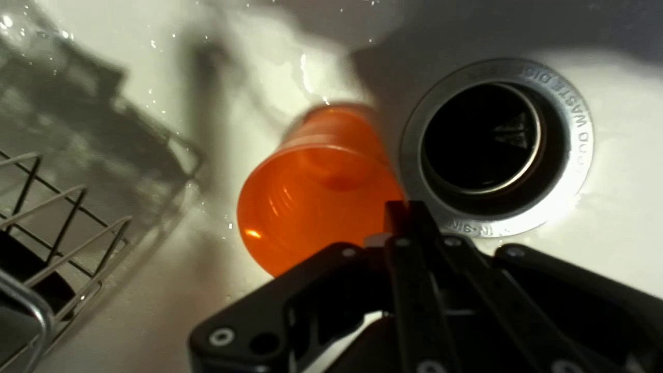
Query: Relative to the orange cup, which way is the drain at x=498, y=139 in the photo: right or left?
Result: right
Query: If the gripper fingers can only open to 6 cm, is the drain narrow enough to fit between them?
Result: No.
